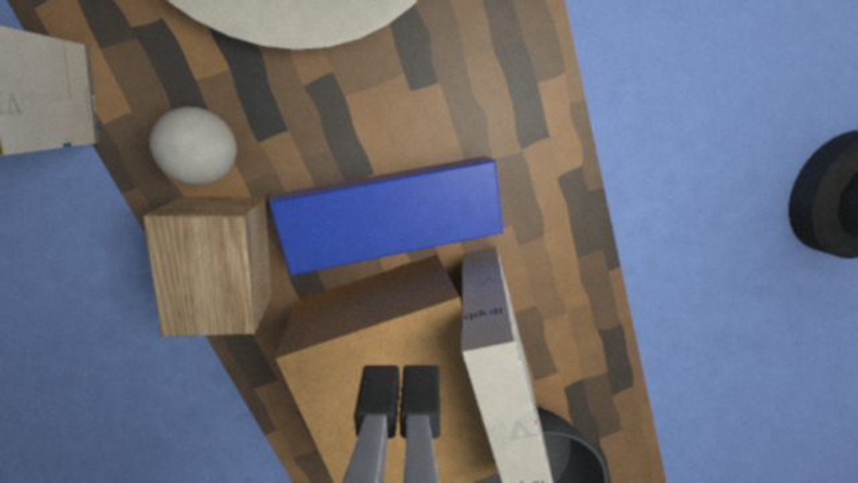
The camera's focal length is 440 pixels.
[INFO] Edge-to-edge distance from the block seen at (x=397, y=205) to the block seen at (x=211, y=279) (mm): 7 mm
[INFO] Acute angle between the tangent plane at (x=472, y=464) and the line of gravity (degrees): 90°
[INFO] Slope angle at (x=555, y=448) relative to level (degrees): 0°
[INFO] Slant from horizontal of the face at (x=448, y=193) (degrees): 0°
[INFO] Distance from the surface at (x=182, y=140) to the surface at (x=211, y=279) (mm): 69 mm
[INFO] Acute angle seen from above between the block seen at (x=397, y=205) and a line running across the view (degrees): 9°
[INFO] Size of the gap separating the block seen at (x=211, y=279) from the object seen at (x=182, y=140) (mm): 10 mm
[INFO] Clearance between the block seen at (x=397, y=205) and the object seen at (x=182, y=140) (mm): 26 mm
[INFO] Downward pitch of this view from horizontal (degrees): 71°
